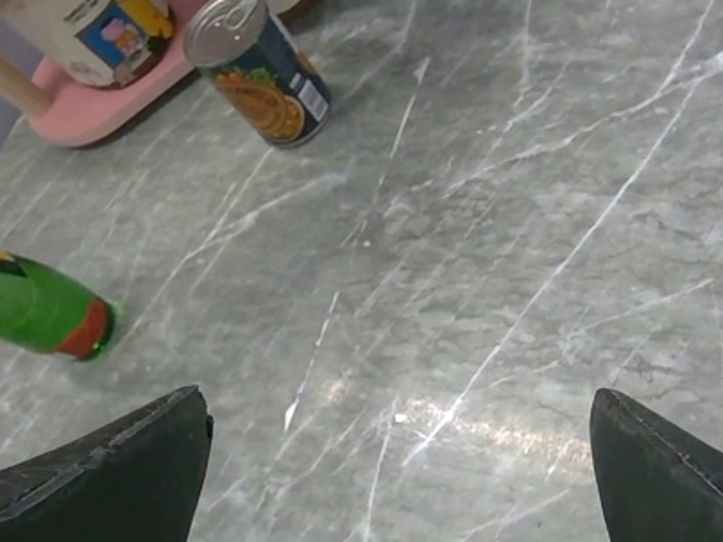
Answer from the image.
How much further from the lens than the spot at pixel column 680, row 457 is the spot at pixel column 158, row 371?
48.4 centimetres
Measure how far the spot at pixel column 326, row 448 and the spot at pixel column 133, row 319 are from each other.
23.4 centimetres
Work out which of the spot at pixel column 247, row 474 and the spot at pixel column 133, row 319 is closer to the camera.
the spot at pixel column 247, row 474
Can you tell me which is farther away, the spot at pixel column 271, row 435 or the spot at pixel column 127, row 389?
the spot at pixel column 127, row 389
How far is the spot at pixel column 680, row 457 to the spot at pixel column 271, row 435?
43.3 centimetres
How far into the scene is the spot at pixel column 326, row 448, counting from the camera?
48.1 centimetres
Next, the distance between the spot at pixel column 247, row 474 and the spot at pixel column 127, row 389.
14.9 centimetres
